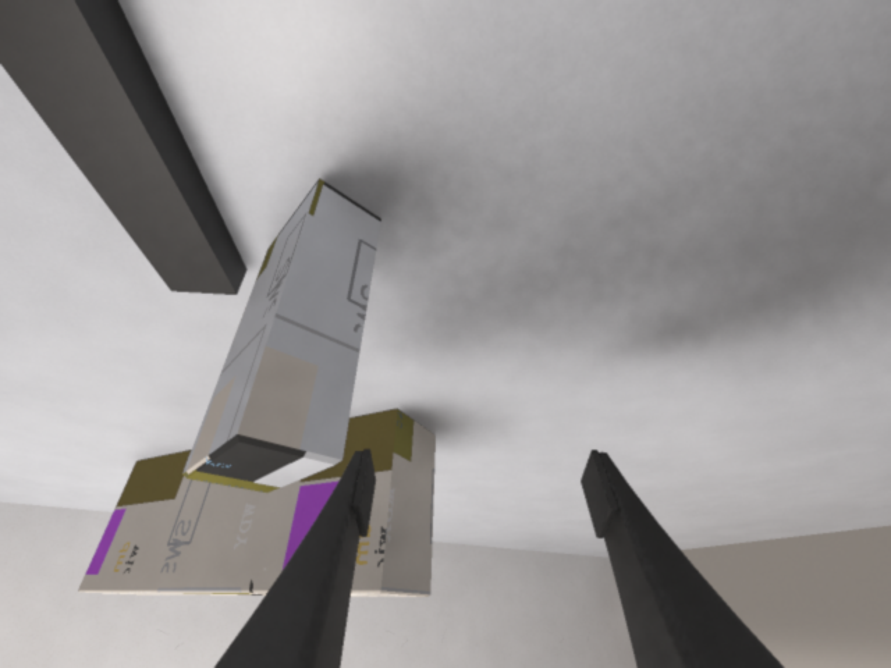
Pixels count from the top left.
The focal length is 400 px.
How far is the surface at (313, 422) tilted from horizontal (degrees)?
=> 90
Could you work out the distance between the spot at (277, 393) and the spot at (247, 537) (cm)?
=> 17.1
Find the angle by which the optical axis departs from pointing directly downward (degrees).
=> 56
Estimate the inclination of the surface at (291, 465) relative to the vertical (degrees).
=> 90
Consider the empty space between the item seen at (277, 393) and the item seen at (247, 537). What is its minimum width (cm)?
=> 9.2
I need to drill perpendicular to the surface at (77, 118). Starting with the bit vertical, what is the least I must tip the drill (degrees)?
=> 0
